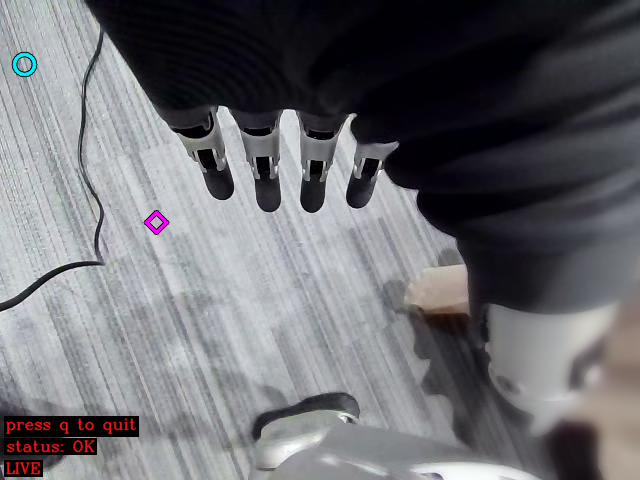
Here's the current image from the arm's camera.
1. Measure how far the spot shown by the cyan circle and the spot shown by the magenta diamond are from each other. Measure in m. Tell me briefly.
The distance is about 0.377 meters.
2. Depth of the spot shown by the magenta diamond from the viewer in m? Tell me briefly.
0.534 meters from the camera.
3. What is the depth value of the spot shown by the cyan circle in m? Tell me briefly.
0.534 meters or so.
